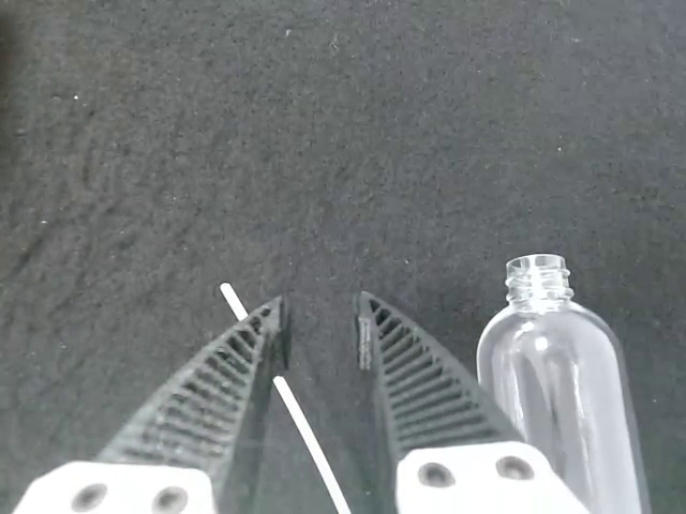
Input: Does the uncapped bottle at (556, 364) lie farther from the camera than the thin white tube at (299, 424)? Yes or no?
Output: No
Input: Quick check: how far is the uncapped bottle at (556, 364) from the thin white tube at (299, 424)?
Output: Around 3 in, point to point.
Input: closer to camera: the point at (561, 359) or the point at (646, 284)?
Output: The point at (561, 359) is closest.
